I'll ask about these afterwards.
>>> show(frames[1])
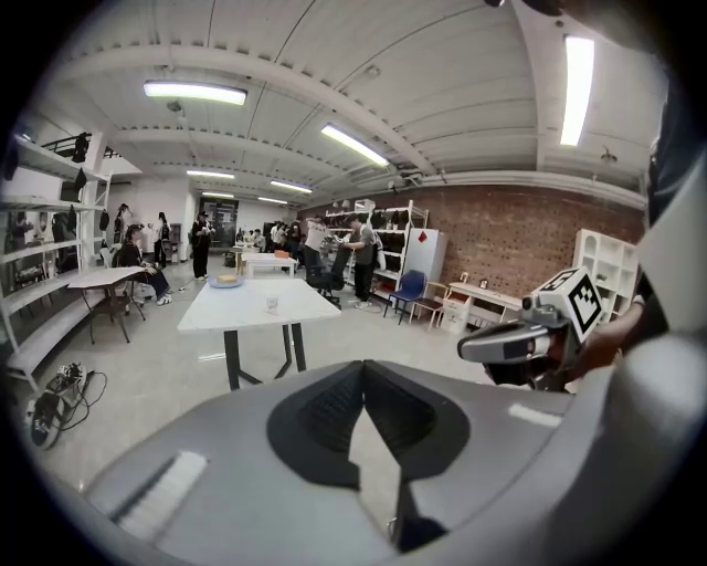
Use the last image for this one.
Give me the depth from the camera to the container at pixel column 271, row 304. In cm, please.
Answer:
69
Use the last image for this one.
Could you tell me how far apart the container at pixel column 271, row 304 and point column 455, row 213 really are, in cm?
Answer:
329
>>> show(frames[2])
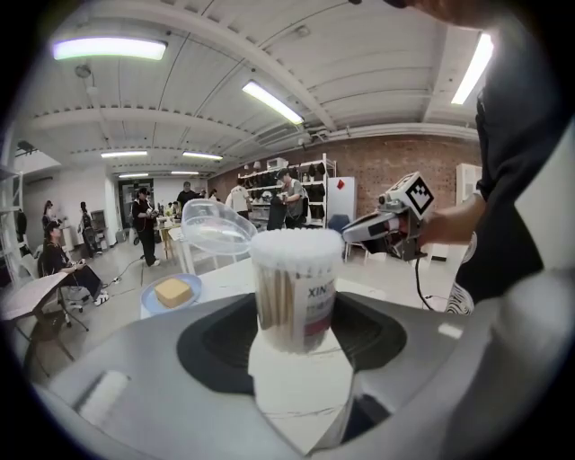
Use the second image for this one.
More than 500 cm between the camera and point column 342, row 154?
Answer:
no
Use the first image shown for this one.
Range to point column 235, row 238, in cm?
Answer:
488
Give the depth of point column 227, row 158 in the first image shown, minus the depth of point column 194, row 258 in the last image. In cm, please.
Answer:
173
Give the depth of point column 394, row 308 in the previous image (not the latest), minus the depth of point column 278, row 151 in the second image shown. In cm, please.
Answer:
-86
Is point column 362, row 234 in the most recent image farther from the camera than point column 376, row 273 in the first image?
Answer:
no
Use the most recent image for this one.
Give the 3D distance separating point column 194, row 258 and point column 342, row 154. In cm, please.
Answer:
341
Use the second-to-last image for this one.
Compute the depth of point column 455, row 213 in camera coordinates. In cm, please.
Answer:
270
